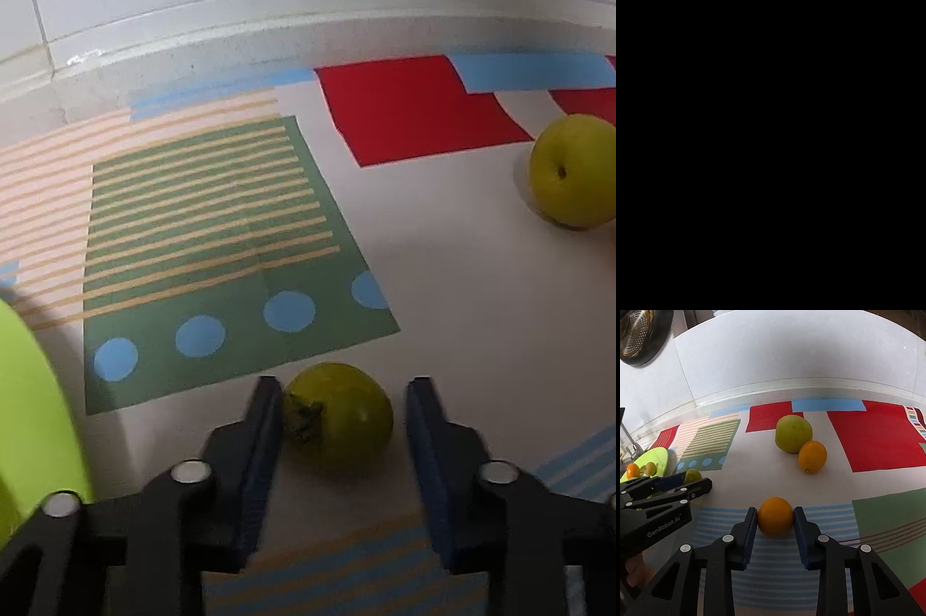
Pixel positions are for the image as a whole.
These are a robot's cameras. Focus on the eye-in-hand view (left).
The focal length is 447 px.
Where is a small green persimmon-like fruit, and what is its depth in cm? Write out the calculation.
Location: (340, 425)
Endpoints: (285, 422), (393, 414)
Apparent size = sqrt((393 - 285)**2 + (422 - 414)**2) = 108 px
Real size ~ 2.7 cm
Distance from the camera = focal length * real size / apparent size = 447 * 2.7 / 108 = 11.2 cm
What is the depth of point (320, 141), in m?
0.213
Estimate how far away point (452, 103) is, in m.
0.237
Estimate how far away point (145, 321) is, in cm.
14.7
